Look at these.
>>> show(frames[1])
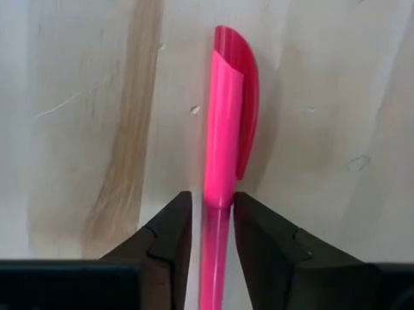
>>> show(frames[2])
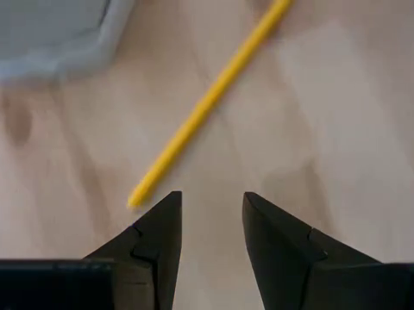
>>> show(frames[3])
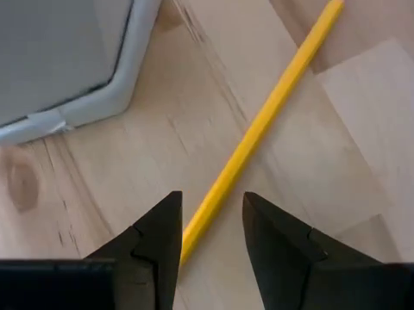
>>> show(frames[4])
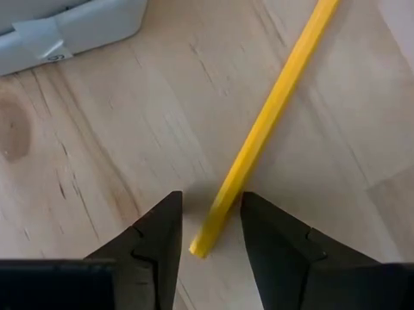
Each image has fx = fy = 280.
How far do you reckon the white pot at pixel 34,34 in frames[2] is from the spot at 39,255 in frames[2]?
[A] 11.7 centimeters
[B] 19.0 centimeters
[A] 11.7 centimeters
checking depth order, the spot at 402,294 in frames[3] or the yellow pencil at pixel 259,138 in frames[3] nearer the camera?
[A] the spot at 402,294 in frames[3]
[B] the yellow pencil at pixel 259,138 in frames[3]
[A] the spot at 402,294 in frames[3]
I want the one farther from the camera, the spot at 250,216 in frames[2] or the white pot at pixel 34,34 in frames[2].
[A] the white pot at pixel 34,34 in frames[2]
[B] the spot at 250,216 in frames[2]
[A] the white pot at pixel 34,34 in frames[2]
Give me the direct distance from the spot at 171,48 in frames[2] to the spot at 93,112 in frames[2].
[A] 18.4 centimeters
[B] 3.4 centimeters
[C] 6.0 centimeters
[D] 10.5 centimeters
[C] 6.0 centimeters
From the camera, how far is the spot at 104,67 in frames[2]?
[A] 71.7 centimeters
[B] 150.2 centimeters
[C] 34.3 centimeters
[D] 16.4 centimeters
[D] 16.4 centimeters
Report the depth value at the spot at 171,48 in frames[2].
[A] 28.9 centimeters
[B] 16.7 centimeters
[B] 16.7 centimeters
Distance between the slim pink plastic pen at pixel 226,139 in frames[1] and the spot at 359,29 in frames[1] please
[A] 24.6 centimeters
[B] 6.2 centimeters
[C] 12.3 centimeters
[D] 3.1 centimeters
[B] 6.2 centimeters
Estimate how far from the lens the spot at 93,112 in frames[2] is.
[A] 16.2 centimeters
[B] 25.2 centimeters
[A] 16.2 centimeters
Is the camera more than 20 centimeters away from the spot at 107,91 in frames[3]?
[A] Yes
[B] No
[B] No
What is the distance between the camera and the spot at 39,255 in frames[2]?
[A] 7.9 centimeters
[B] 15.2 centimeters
[B] 15.2 centimeters
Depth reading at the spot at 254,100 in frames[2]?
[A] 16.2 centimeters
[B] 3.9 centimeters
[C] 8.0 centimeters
[A] 16.2 centimeters
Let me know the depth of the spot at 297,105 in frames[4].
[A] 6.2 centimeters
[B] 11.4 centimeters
[B] 11.4 centimeters
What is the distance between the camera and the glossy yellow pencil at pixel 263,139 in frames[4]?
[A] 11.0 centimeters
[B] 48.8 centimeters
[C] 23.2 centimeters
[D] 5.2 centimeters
[A] 11.0 centimeters
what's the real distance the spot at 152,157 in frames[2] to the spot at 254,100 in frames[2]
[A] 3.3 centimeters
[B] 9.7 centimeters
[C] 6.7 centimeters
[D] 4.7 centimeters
[C] 6.7 centimeters
